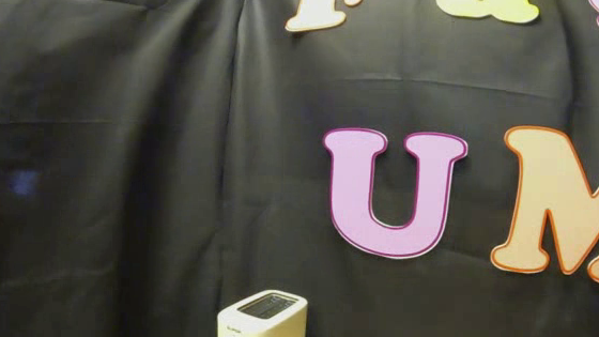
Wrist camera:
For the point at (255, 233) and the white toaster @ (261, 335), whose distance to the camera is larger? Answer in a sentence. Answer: As for the point at (255, 233) and the white toaster @ (261, 335), the farther away is the point at (255, 233).
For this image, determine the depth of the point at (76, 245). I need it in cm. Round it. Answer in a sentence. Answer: The distance from the camera to the point at (76, 245) is 59 cm.
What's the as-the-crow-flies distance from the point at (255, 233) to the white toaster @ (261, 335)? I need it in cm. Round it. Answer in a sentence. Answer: The actual distance between the point at (255, 233) and the white toaster @ (261, 335) is close to 33 cm.
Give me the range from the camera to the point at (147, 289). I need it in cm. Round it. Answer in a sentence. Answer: In camera coordinates, the point at (147, 289) has a depth of 71 cm.
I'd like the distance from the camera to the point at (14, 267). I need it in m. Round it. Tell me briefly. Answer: The depth of the point at (14, 267) is 0.48 m.
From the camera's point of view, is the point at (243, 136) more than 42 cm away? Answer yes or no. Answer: yes
